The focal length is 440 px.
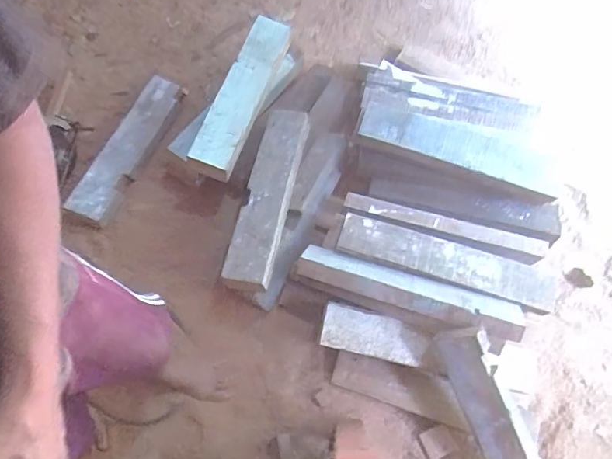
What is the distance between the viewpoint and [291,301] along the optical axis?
1214 millimetres

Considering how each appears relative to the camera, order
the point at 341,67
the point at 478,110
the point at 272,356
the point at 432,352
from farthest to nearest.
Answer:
the point at 341,67 → the point at 478,110 → the point at 272,356 → the point at 432,352

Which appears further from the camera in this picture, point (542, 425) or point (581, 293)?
point (581, 293)

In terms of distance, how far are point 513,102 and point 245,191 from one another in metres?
0.854

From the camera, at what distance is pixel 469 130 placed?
124.9 cm

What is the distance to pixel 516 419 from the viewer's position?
1.016 m

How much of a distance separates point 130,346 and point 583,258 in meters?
1.299

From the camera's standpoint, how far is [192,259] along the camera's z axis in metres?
1.270

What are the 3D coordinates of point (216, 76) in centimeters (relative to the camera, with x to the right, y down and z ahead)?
(-31.4, -53.5, 153.9)

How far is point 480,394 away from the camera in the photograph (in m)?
1.020

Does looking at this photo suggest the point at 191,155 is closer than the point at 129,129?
Yes

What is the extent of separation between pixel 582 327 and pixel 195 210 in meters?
1.154

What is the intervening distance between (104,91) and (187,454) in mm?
1144

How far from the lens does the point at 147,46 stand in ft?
5.029

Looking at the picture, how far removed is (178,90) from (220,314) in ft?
2.445

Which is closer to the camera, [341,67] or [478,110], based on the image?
[478,110]

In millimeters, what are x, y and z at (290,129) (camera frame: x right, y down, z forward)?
(-43, -283, 1250)

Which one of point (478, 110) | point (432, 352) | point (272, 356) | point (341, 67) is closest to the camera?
point (432, 352)

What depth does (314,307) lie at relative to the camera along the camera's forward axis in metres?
1.198

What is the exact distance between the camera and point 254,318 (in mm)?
1226

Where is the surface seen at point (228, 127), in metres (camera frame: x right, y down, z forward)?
(-0.209, -0.275, 1.193)

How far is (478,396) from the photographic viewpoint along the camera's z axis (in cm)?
102.5

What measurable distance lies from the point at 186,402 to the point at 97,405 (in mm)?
220
